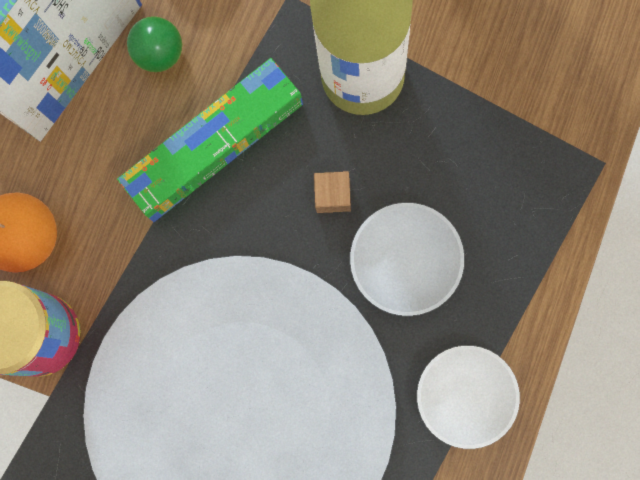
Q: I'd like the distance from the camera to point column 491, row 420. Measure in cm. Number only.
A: 90.3
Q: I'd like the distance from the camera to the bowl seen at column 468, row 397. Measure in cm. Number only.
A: 91.1
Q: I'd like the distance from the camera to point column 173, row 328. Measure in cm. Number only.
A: 92.7
